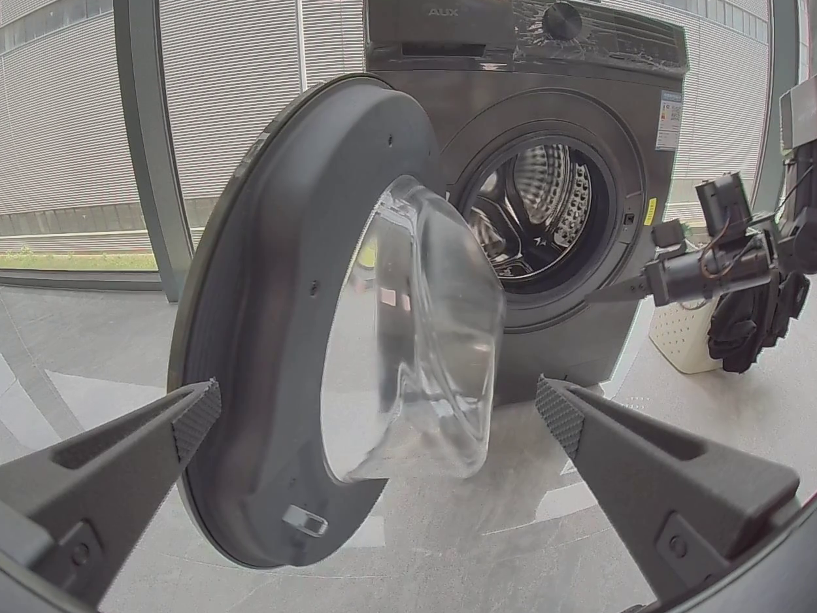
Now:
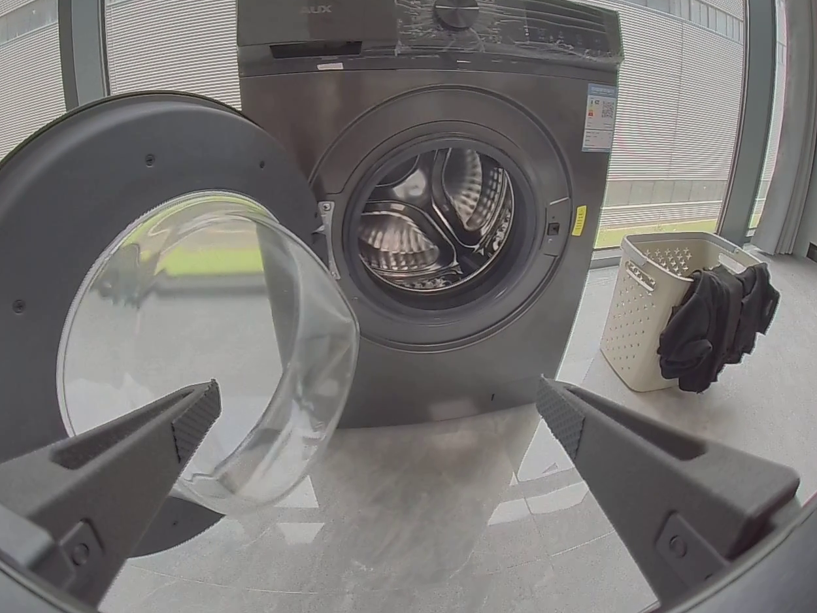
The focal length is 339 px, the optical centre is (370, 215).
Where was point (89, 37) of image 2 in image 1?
[145, 30]
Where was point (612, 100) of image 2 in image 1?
[678, 105]
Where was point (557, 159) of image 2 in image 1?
[635, 156]
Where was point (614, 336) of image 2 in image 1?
[663, 322]
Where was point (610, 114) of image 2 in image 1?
[677, 117]
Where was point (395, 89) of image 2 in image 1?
[512, 89]
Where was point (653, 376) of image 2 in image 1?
[701, 357]
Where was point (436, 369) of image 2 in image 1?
[520, 351]
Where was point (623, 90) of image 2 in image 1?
hidden
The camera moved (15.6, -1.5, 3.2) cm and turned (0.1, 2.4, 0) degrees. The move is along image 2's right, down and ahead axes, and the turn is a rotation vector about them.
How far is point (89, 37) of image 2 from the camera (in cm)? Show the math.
Match in image 1: (145, 30)
Lens distortion: too large to triangulate
Depth by eye ~ 84.8 cm
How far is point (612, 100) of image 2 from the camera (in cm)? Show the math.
Match in image 1: (678, 105)
Lens distortion: too large to triangulate
Depth by eye ~ 46.5 cm
